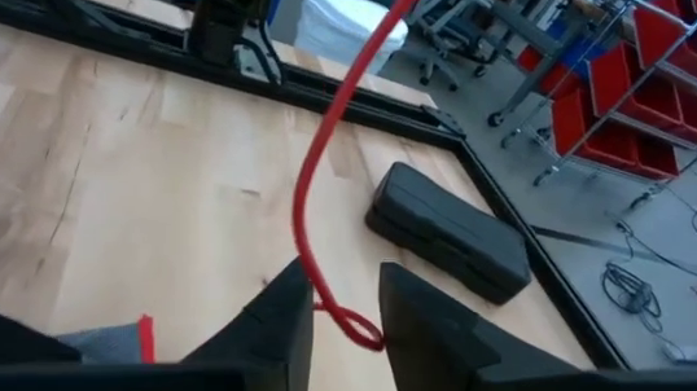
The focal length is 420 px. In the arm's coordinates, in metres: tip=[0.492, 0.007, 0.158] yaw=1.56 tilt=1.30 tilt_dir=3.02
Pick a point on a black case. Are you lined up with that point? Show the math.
Black case: at (420, 216)
Spot straight below the gripper: below the image
Error right in the image ~ 0.140 m
Error up in the image ~ 0.219 m
Image right, in the arm's axes = (cos(yaw), sin(yaw)) = (cos(1.56), sin(1.56)) = (0.011, 1.000)
Image up, in the arm's axes = (-sin(yaw), cos(yaw)) = (-1.000, 0.011)
Move = error right * image right + error up * image up = 0.140 * (0.011, 1.000) + 0.219 * (-1.000, 0.011) = (-0.217, 0.142) m
Target = tip + move = (0.492, 0.007) + (-0.217, 0.142) = (0.275, 0.149) m
Length of the move = sqrt((-0.217)**2 + 0.142**2) = 0.259 m
Lined up (within 0.02 m)? 0.259 >= 0.02, so no
